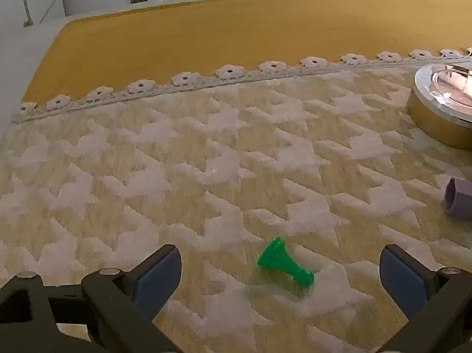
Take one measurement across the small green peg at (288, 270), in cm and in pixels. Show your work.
Actual span ≈ 2.6 cm
Opposite edges: (265, 247), (306, 288)
Apparent span = √((306 - 265)² + (288 - 247)²) = 58 px
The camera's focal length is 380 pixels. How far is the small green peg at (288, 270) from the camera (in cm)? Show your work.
Depth = focal length · actual span / apparent span = 380 · 2.6 / 58 = 17.0 cm
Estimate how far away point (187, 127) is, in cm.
24.0
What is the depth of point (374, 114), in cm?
25.7
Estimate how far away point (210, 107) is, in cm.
25.7
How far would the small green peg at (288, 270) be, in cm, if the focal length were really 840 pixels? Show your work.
Depth = focal length · actual span / apparent span = 840 · 2.6 / 58 = 37.7 cm
